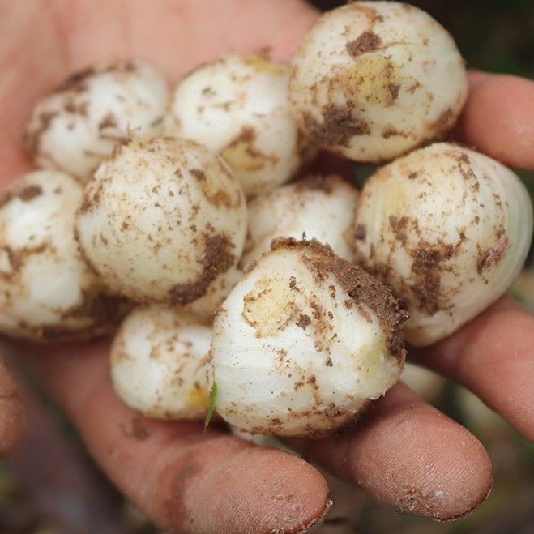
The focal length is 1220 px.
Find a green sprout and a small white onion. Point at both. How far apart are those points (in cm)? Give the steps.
Green sprout: at (211, 403), depth ≈ 19.1 cm
Small white onion: at (443, 234), depth ≈ 19.2 cm
Offset across the image ≈ 4.5 cm
Depth offset = 19.2 - 19.1 = 0.1 cm
Total distance = sqrt(offset across the image^2 + depth offset^2) = sqrt(4.5^2 + 0.1^2) = 4.5 cm
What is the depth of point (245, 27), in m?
0.253
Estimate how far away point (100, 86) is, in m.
0.228
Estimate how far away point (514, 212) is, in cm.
19.7
